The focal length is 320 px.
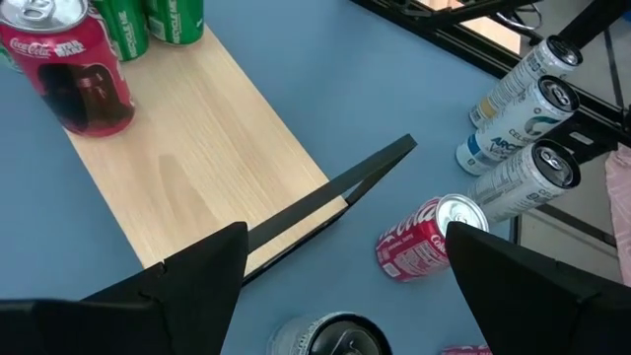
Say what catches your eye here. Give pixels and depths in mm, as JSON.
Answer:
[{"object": "red can", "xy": [85, 73], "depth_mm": 253}]

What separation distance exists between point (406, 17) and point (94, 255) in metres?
0.617

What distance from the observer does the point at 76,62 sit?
24.3cm

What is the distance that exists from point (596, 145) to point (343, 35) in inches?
22.79

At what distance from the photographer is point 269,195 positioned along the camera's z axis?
0.329 meters

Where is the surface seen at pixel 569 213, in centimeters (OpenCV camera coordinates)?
(147.9, 19.2, 186.1)

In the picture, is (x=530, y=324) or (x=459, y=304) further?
(x=459, y=304)

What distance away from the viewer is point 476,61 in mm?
628

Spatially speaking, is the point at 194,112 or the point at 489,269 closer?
the point at 489,269

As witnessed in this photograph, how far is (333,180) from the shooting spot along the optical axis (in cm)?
19.8

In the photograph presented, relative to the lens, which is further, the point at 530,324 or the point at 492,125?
the point at 492,125

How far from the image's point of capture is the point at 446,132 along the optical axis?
518 millimetres

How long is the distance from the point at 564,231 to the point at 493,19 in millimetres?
1576

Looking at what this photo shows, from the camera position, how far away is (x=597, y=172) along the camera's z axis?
2.153m

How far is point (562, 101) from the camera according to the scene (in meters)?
0.368

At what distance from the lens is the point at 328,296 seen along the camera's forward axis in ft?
1.127

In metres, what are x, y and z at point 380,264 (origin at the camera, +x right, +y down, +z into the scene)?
(0.073, 0.099, 0.378)
